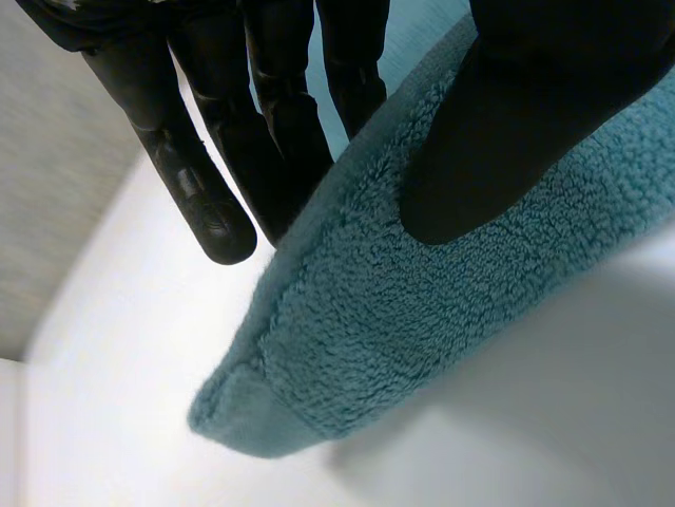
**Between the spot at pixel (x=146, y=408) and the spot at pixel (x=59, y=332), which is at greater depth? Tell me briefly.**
The spot at pixel (x=59, y=332) lies farther out.

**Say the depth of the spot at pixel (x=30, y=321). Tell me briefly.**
0.587 metres from the camera.

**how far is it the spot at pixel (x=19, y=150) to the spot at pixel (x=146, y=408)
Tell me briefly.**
They're about 0.433 metres apart.

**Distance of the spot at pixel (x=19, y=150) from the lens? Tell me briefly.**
Depth: 0.524 metres.

